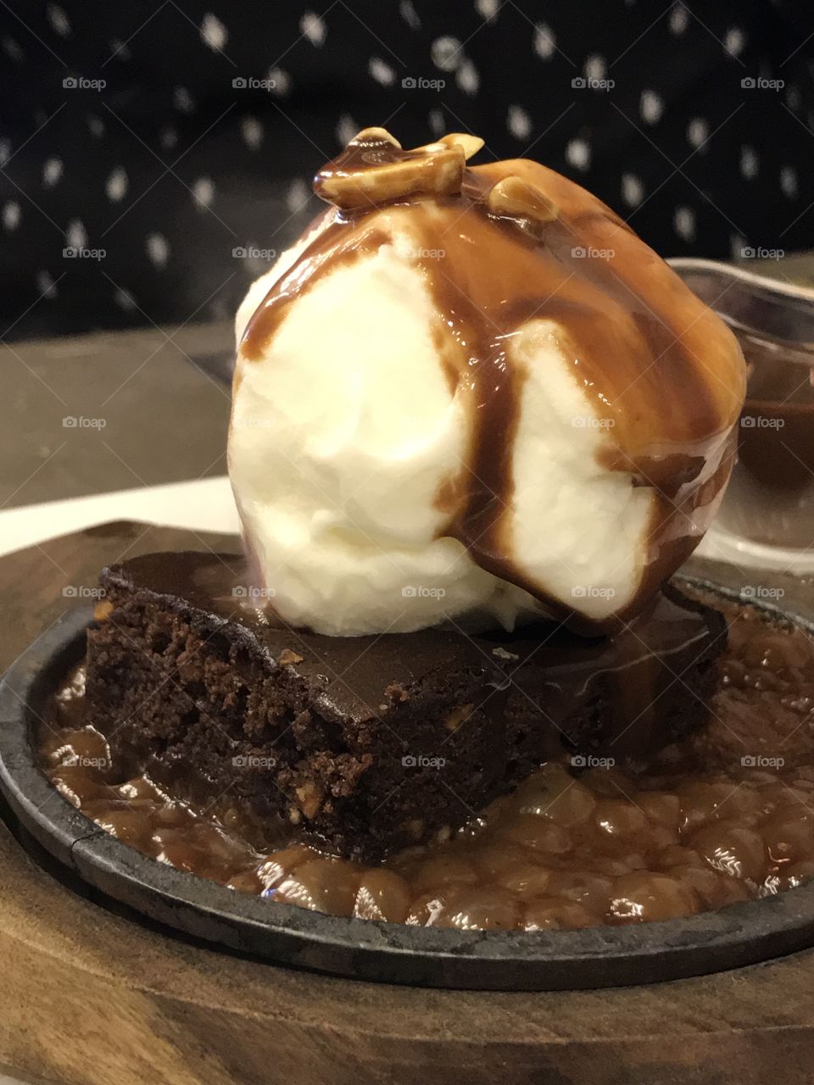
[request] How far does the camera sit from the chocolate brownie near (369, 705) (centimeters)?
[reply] 21.9cm
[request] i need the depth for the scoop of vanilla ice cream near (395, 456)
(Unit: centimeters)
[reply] 21.9cm
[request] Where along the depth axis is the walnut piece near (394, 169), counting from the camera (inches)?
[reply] 8.8in
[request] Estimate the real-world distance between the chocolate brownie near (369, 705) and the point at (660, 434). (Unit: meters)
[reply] 0.055m
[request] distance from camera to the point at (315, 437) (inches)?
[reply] 8.8in
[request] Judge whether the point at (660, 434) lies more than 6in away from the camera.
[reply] yep
